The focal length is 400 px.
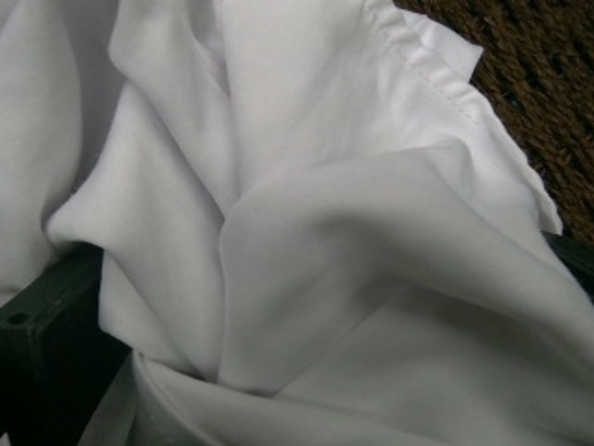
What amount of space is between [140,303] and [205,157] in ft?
0.103

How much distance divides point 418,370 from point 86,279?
0.062 metres

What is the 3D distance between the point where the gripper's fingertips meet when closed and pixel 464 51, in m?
0.086

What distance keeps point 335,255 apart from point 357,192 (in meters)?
0.012

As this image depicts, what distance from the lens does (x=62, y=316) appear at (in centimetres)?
6.5

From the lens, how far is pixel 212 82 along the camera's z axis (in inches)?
3.33

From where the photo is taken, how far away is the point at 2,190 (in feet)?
0.253

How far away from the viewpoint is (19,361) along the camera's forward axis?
6.0 centimetres

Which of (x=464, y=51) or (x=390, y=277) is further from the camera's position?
(x=464, y=51)

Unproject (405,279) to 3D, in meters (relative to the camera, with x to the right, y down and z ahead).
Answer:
(0.019, 0.010, 0.072)

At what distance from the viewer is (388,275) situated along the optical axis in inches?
2.86

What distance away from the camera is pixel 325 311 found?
0.241 feet

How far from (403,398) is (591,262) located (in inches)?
1.74

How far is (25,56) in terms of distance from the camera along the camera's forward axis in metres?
0.080

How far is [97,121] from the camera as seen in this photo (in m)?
0.089

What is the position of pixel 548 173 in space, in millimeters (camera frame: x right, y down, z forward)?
(83, -16, 135)

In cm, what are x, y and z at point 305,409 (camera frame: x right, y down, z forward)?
(0.1, 3.2, 6.9)

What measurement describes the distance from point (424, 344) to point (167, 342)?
47 mm

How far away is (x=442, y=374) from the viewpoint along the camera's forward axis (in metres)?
0.072

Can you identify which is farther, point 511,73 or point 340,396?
point 511,73

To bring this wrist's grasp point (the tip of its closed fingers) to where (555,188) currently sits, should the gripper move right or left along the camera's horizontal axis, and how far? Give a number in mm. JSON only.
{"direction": "right", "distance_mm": 79}

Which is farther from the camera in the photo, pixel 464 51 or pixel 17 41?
pixel 464 51

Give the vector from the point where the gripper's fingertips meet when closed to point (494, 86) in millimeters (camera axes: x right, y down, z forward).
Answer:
(62, -54, 26)

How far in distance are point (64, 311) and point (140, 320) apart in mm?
13

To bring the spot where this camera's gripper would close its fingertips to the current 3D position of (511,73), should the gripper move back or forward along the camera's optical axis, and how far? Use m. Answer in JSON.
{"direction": "forward", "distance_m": 0.027}
